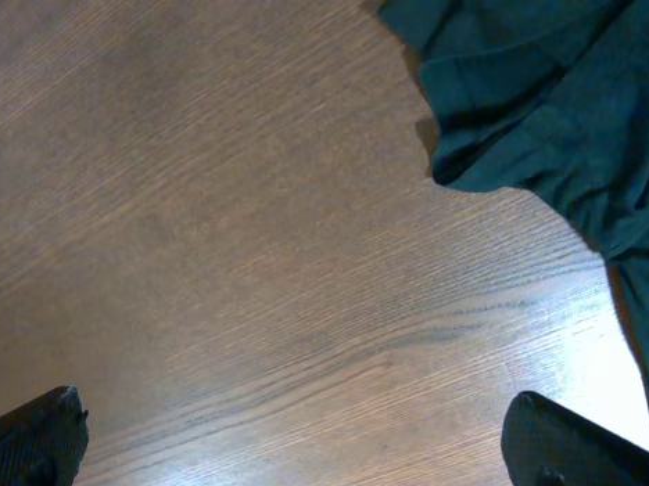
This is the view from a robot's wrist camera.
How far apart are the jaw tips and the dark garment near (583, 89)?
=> 24.3 cm
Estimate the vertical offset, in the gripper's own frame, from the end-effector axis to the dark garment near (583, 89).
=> up 4.9 cm
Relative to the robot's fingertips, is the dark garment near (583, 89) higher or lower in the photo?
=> higher
